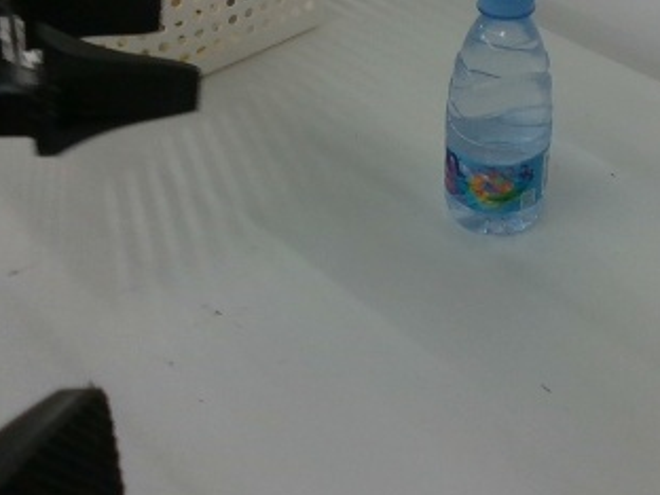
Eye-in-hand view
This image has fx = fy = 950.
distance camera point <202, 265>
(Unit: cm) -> 59.8 centimeters
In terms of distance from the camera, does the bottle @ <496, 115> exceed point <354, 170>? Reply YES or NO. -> NO
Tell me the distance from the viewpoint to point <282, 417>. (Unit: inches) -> 20.0 inches
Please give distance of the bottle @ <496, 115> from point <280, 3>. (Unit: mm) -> 300 millimeters
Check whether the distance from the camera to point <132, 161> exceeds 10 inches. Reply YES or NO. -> YES
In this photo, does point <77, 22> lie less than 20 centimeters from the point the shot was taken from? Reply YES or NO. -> NO
